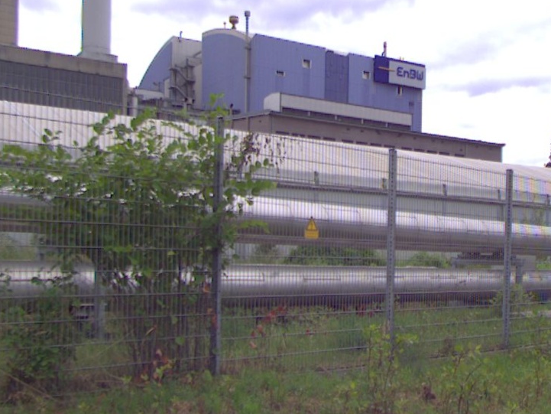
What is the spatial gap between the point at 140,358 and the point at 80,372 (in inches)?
23.1

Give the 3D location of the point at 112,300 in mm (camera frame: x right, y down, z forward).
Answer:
(-1469, 825, 7010)

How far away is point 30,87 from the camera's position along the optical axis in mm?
6338

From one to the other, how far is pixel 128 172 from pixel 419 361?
4089mm

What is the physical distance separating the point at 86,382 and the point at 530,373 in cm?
453

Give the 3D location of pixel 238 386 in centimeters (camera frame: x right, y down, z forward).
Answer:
(-33, 156, 681)

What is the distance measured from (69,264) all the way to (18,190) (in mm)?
739

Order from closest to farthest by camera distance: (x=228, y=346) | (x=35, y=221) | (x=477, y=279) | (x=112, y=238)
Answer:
(x=35, y=221), (x=112, y=238), (x=228, y=346), (x=477, y=279)

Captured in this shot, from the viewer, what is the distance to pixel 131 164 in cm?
721

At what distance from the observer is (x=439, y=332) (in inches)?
444

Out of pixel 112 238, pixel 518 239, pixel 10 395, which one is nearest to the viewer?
pixel 10 395

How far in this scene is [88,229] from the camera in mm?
6989

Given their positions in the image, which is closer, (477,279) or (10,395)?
(10,395)

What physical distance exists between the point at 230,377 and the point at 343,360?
1.77 meters

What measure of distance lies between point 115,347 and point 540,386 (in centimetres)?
433

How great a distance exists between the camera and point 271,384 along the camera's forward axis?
7234mm

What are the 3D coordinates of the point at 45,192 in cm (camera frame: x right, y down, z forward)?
(-191, -10, 656)

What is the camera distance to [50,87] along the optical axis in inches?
255

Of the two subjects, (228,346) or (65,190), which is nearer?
(65,190)

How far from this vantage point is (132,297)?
275 inches

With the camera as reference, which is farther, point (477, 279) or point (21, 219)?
point (477, 279)

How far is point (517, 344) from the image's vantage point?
10538 mm

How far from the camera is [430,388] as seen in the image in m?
7.57
